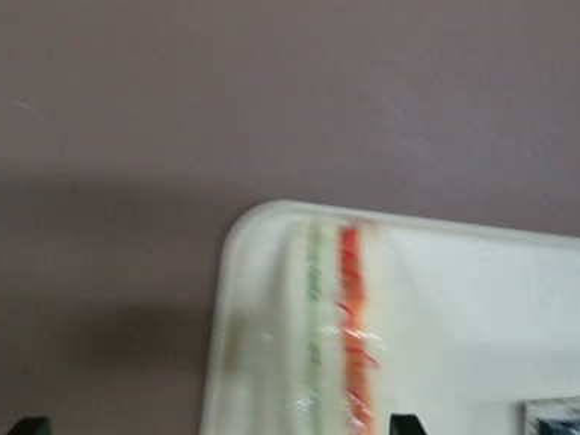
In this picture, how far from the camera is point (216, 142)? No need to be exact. 13 in
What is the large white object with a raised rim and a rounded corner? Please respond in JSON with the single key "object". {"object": "tray"}
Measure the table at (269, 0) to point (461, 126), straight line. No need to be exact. 5 in
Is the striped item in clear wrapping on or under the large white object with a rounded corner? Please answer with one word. On
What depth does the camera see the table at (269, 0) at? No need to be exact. 13 in
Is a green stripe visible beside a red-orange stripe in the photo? Yes, a green stripe is visible beside a red-orange stripe.
